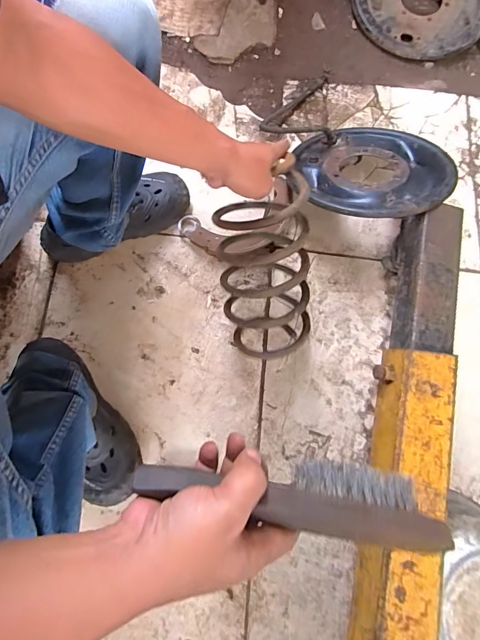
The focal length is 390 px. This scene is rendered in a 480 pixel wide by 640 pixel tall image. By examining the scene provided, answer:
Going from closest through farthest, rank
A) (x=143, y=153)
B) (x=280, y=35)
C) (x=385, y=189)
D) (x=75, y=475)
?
(x=143, y=153) < (x=75, y=475) < (x=385, y=189) < (x=280, y=35)

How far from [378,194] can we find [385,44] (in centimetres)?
45.8

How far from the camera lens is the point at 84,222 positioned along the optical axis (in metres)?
0.554

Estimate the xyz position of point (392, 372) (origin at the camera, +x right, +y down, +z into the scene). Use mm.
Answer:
(208, 61, 608)

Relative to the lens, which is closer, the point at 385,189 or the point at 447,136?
the point at 385,189

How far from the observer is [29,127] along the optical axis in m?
0.309

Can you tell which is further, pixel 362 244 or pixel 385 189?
pixel 362 244

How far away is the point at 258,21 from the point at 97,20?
2.179ft

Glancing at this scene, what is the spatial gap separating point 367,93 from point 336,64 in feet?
0.316

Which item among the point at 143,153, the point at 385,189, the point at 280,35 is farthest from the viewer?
the point at 280,35

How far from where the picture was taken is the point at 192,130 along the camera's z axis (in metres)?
0.340

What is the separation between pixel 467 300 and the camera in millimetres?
784

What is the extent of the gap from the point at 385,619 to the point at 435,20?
3.543 feet

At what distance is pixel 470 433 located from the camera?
2.504ft

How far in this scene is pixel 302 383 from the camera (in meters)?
0.733

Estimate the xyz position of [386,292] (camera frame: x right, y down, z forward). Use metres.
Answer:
(0.266, -0.067, 0.768)

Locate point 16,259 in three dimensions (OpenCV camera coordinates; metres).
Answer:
(-0.423, -0.118, 0.669)

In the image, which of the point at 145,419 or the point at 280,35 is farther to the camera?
the point at 280,35

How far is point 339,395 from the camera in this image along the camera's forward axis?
2.427 feet

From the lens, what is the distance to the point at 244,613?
27.42 inches

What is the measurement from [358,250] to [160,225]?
15.14 inches

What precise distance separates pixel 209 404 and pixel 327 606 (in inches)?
13.31

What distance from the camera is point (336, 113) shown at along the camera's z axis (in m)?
0.793
